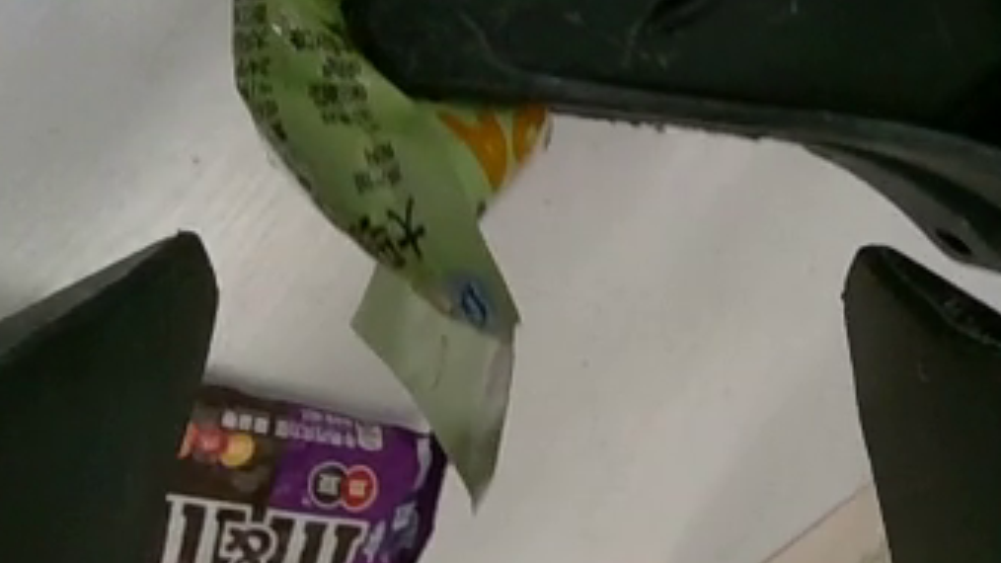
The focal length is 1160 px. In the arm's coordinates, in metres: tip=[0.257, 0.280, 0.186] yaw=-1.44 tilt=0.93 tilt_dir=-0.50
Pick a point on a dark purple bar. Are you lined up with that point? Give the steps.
Dark purple bar: pixel (294, 496)
Going straight down, the gripper lands at: (110, 101)
Error right in the picture ~ 0.035 m
Error up in the picture ~ -0.105 m
Picture right, in the arm's axes = (cos(yaw), sin(yaw)) = (cos(-1.44), sin(-1.44)) = (0.130, -0.991)
Picture up, in the arm's axes = (-sin(yaw), cos(yaw)) = (0.991, 0.130)
Move = error right * picture right + error up * picture up = 0.035 * (0.130, -0.991) + (-0.105) * (0.991, 0.130) = (-0.100, -0.048) m
Goal = tip + move = (0.257, 0.280) + (-0.100, -0.048) = (0.157, 0.232) m
Distance to move = sqrt((-0.100)**2 + (-0.048)**2) = 0.111 m
Lined up (within 0.02 m)? 0.111 >= 0.02, so no
